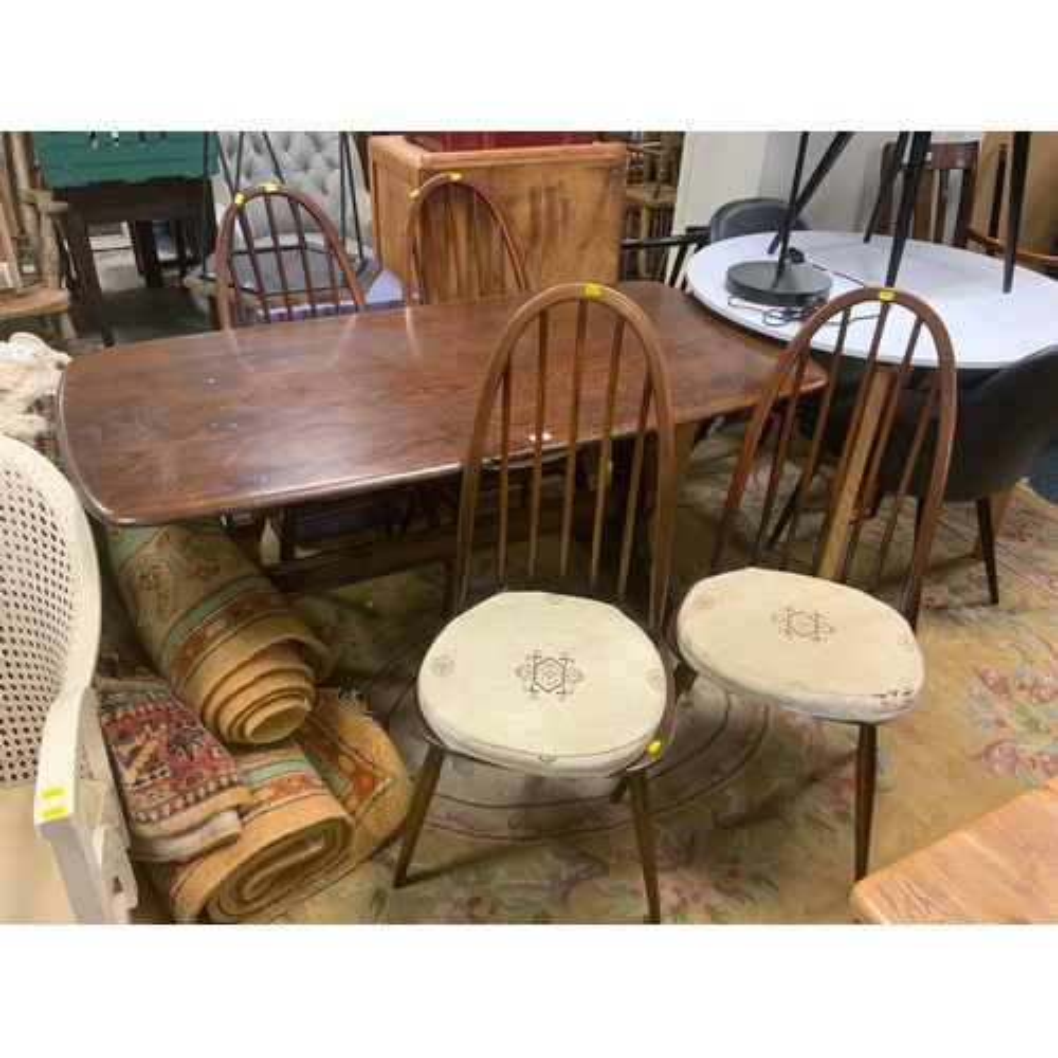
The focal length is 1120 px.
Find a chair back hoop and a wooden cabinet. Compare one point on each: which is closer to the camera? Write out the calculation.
Chair back hoop: pixel (576, 420), depth: about 187.3 cm
Wooden cabinet: pixel (530, 195), depth: about 284.4 cm
Compare the depths: 187.3 < 284.4
Answer: chair back hoop
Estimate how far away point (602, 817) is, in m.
2.129
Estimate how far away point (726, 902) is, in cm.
198.7
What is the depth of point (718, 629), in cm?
191.6
